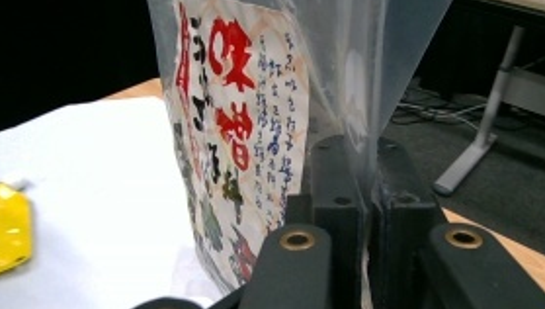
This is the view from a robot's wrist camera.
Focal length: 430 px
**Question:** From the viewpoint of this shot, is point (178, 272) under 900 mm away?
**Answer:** yes

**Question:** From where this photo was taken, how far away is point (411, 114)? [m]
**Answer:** 2.005 m

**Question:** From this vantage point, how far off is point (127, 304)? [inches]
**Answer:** 15.9 in

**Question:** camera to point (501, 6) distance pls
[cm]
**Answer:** 100.5 cm

